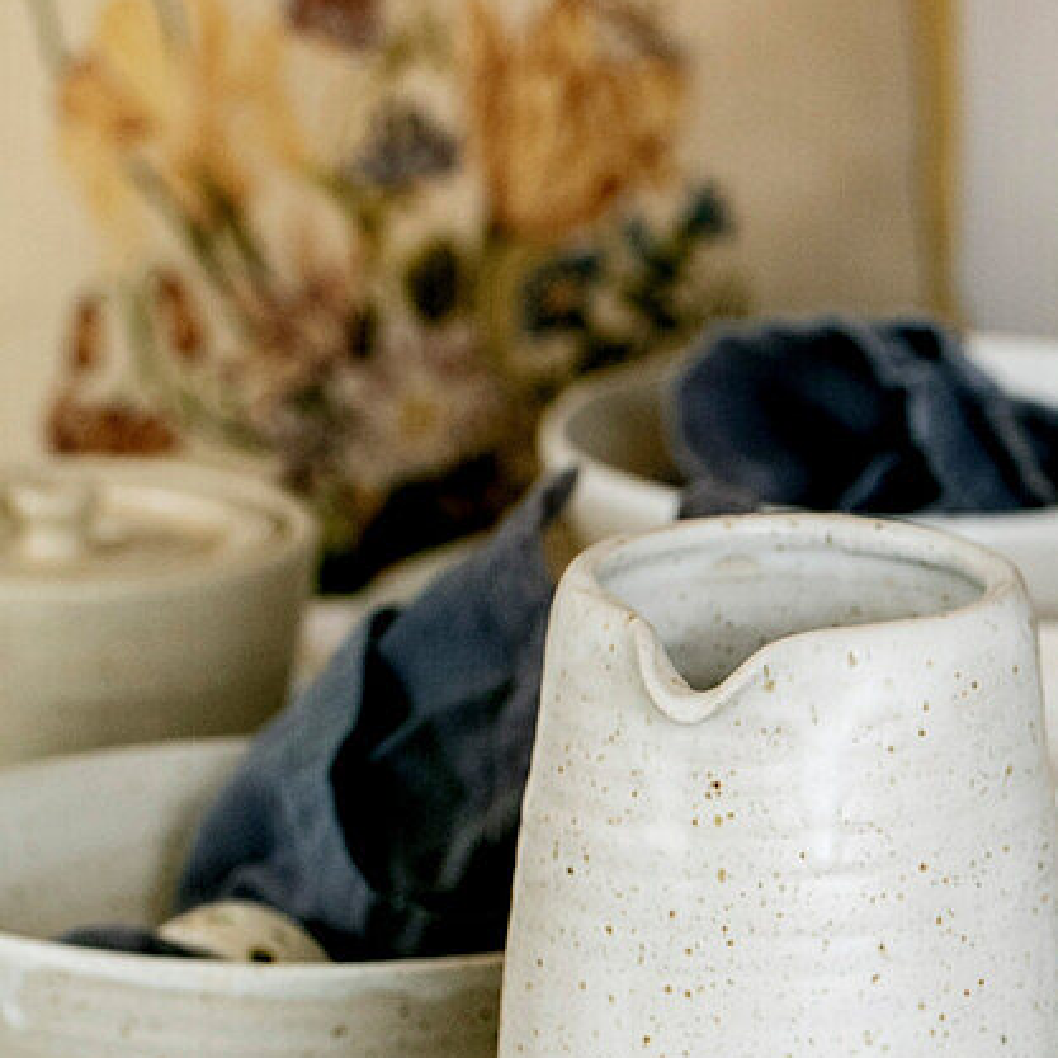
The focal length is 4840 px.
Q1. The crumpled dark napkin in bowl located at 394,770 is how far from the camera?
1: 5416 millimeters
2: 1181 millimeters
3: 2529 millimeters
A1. 2: 1181 millimeters

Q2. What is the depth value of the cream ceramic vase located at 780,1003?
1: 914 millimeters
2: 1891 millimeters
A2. 1: 914 millimeters

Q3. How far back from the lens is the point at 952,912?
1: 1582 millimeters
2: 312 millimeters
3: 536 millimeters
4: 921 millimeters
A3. 4: 921 millimeters

